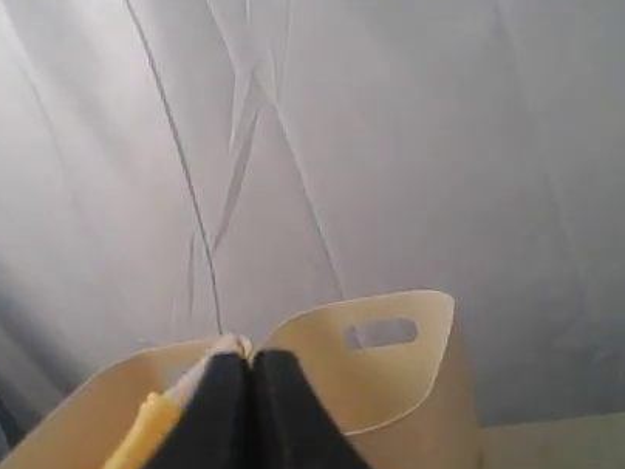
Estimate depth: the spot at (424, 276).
Depth: 858 mm.
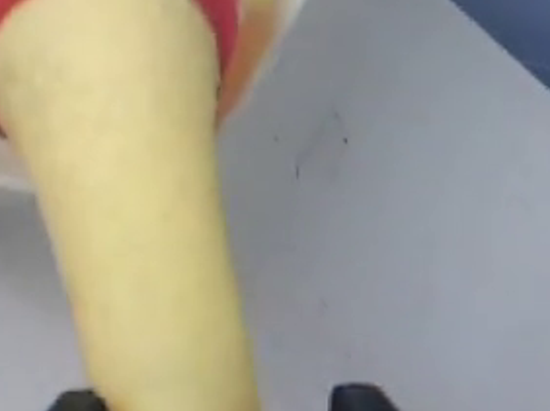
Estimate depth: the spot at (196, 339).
Depth: 121 mm.
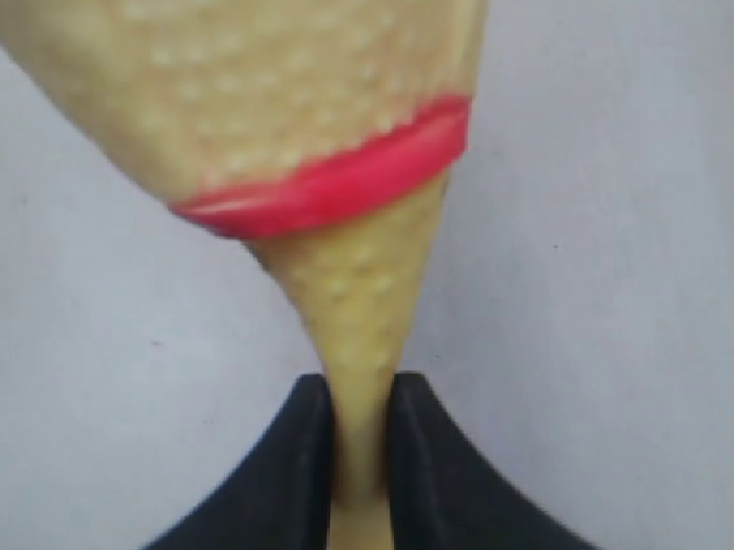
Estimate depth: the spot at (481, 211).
Depth: 265 mm.
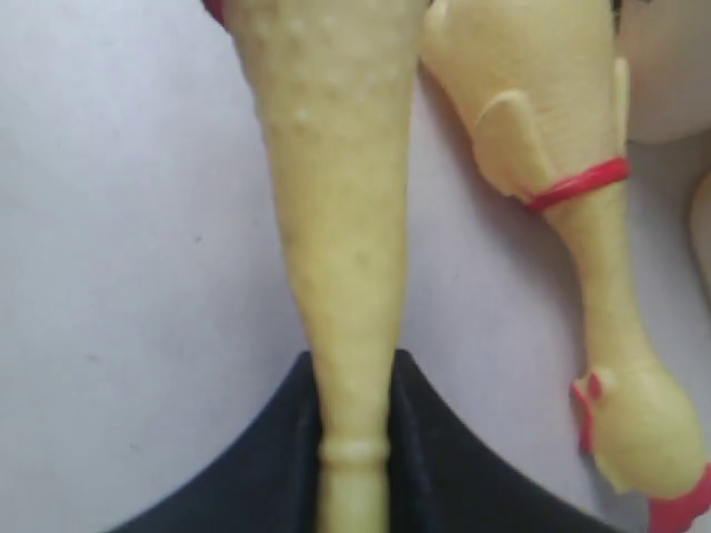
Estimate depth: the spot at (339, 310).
Depth: 94 mm.
